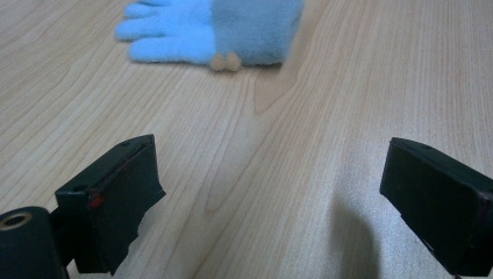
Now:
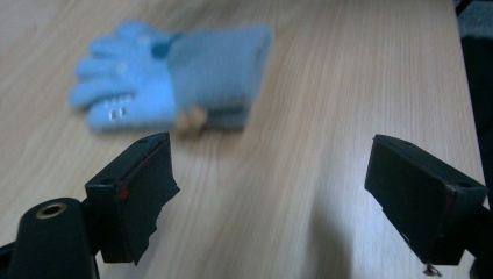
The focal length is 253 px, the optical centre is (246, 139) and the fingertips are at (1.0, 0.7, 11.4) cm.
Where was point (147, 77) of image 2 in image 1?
[190, 21]
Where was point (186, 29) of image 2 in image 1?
out of view
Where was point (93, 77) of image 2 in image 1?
[138, 19]
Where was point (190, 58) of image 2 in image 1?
[233, 13]
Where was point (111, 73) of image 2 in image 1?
[155, 18]
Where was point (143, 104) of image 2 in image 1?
[184, 43]
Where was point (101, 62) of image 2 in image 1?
[146, 7]
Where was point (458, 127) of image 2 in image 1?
out of view
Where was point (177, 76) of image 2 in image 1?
[219, 25]
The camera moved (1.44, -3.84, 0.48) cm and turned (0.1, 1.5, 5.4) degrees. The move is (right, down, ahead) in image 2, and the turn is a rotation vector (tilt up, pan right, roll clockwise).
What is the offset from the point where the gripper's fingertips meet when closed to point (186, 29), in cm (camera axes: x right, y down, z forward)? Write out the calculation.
Match in image 1: out of view, so can't triangulate
Depth ≈ 21.0 cm
Right of the camera = (x − centre x) × depth ÷ focal length = (186 − 246) × 21.0 ÷ 253 = -5.0 cm
Down from the camera = (y − centre y) × depth ÷ focal length = (29 − 139) × 21.0 ÷ 253 = -9.1 cm
Offset = (right, down, depth) − fingertips = (-5.0, -9.1, 21.0) − (1.0, 0.7, 11.4) = (-6.0, -9.8, 9.6) cm
Would closing now pinch that exact spot? no
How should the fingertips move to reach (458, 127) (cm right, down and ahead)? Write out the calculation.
Match in image 1: out of view, so can't triangulate
Depth ≈ 14.1 cm
Right of the camera ≈ 12.0 cm
Down from the camera ≈ -0.7 cm
Offset = (right, down, depth) − fingertips = (12.0, -0.7, 14.1) − (1.0, 0.7, 11.4) = (11.0, -1.4, 2.7) cm
Would closing now pinch that exact spot? no
